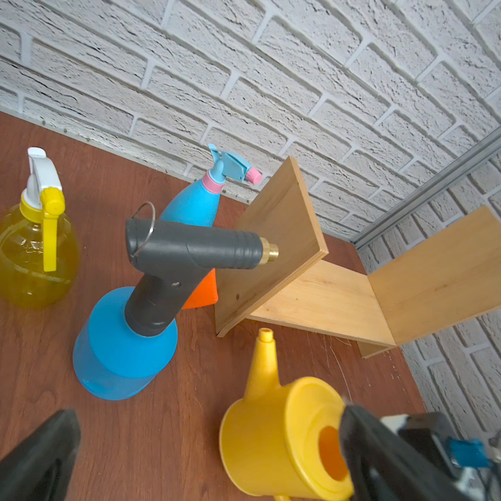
Query: How far in front of the tool tip does the pressure sprayer at column 121, row 347 sit along the tool axis, ignoring sideways offset? Answer in cm. A rough figure will do. Reply in plain English.
Result: 13 centimetres or so.
Query: How far do the fingertips need to slide left or right to match up with the pressure sprayer at column 121, row 347? Answer in cm. A rough figure will do. Reply in plain English.
Result: That's 8 centimetres to the left.
